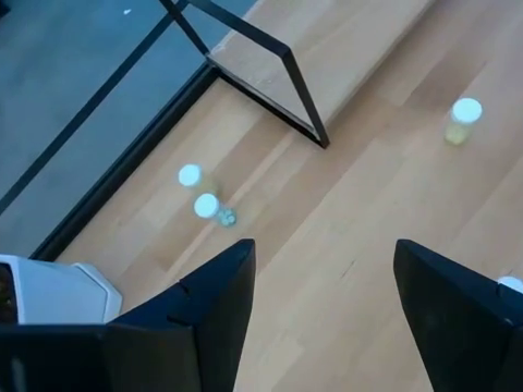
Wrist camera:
Find which of the white-capped bottle at pixel (209, 210) and the plant pot at pixel (67, 294) is closer to the robot's fingertips.
Answer:
the white-capped bottle
Please find the distance between the round cap at pixel (466, 112) and the gripper's fingertips.
Answer:
approximately 11.8 in
